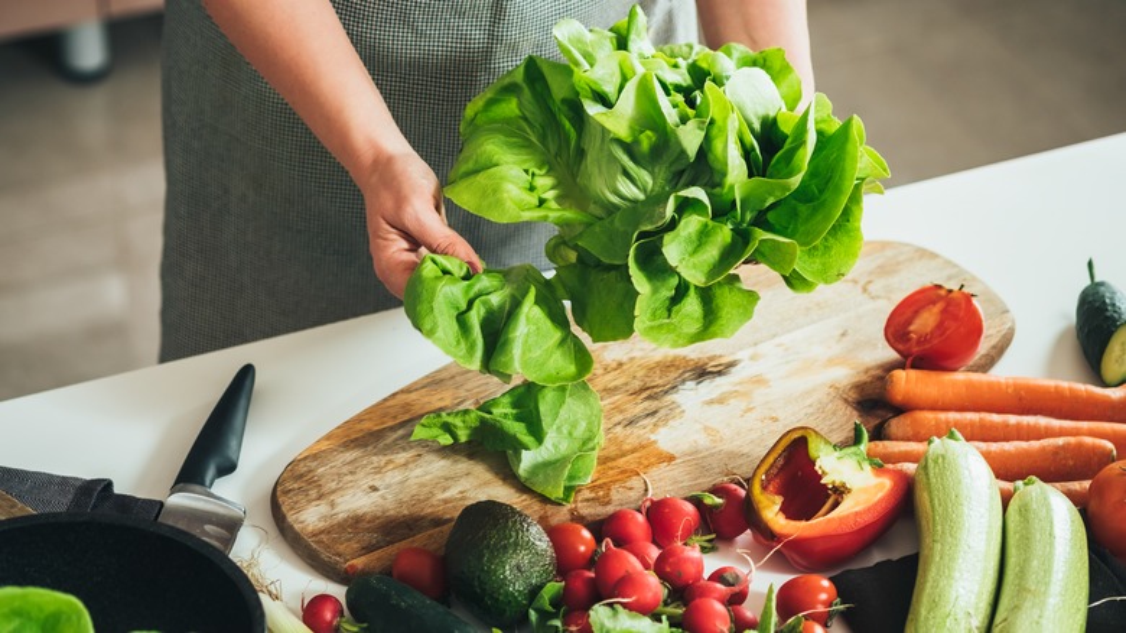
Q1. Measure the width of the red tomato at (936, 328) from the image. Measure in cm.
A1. 7.1 centimeters.

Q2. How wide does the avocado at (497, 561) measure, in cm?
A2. 6.8 centimeters.

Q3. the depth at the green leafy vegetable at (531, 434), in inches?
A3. 52.0 inches.

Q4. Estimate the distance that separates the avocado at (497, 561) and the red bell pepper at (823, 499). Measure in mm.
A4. 231 millimeters.

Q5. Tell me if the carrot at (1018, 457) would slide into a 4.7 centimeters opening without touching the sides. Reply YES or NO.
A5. YES.

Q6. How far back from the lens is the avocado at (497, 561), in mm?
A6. 1210 millimeters.

